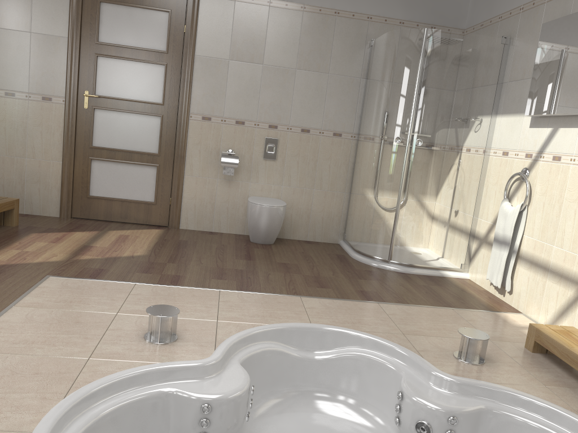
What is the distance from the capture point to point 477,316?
3.16 m

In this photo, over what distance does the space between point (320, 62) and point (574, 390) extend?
332cm

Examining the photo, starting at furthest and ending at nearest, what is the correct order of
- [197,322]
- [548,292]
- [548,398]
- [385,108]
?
[385,108] → [548,292] → [197,322] → [548,398]

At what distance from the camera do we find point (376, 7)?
4519 millimetres

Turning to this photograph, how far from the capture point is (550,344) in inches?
99.0

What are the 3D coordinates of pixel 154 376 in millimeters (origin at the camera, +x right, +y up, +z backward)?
(-527, -631, -1966)

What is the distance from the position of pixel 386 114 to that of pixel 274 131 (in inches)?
42.3

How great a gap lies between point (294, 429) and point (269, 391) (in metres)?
0.22

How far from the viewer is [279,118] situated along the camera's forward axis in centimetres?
459

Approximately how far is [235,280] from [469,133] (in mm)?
2154

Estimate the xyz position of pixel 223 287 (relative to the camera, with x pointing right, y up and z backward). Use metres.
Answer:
(-0.41, -0.44, -3.12)

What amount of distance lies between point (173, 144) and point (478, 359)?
10.4ft

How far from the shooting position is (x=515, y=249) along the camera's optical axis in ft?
11.3

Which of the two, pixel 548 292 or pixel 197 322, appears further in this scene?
pixel 548 292

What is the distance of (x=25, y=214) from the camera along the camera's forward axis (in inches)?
176

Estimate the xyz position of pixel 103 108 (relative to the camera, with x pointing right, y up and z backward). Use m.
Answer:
(-1.64, 0.95, -4.42)

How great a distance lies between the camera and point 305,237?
481 centimetres

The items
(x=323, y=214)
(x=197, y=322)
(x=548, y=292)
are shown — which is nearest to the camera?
(x=197, y=322)

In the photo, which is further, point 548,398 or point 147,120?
point 147,120

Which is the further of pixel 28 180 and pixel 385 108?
pixel 28 180

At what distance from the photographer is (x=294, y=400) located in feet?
8.41

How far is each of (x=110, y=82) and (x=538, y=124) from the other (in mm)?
3456

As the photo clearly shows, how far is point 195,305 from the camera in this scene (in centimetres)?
275
